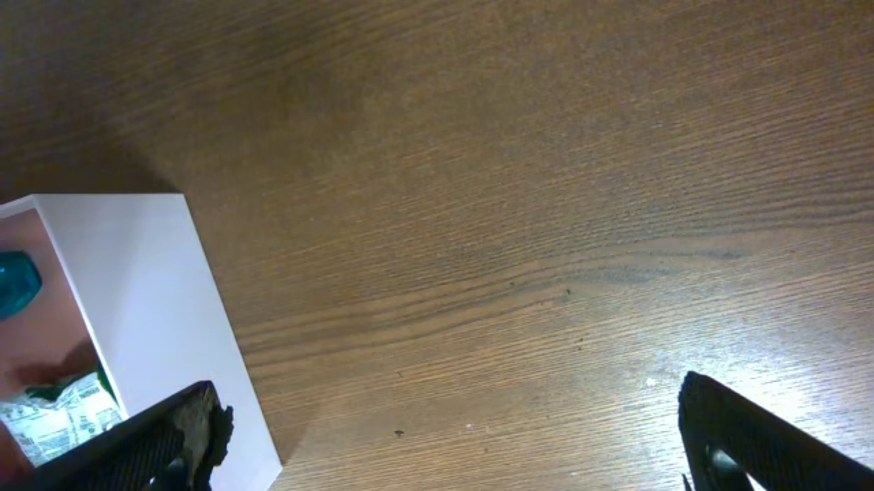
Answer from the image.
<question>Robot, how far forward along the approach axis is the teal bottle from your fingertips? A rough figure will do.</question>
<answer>17 cm</answer>
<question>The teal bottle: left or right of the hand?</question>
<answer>left</answer>
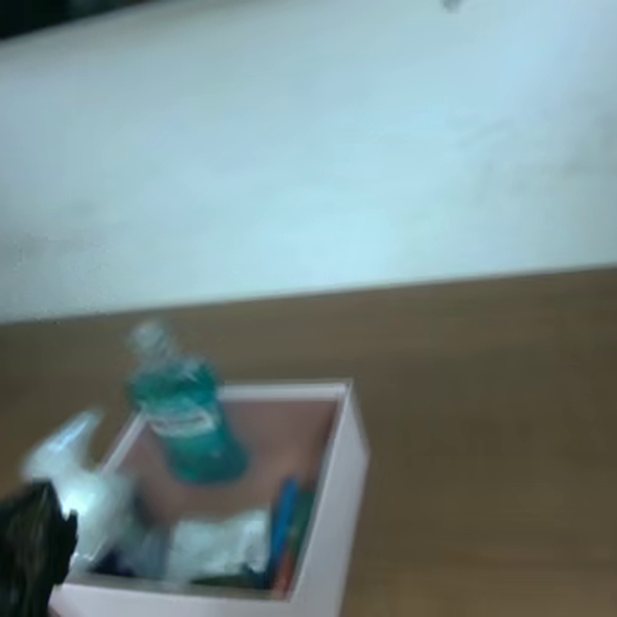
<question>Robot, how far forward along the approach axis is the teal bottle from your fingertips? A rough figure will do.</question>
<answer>32 cm</answer>
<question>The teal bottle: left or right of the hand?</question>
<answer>left</answer>
